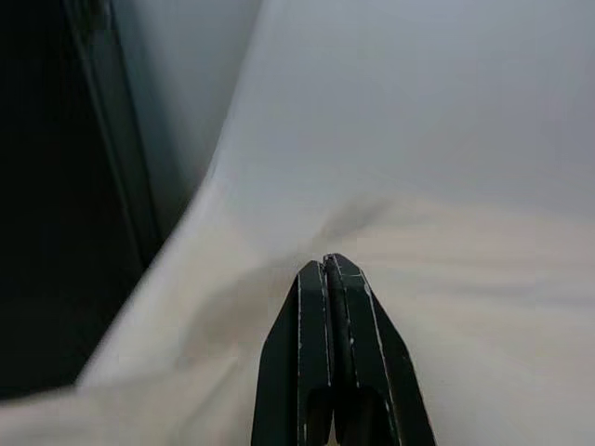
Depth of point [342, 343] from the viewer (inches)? 2.9 inches.
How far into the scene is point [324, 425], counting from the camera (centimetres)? 6.8 centimetres.
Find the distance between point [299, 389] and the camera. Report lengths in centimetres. 6.5 centimetres.
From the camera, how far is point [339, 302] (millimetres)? 80 millimetres.
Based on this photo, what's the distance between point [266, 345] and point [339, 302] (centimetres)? 1.8 centimetres.
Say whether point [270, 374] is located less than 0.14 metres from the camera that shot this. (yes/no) Yes.
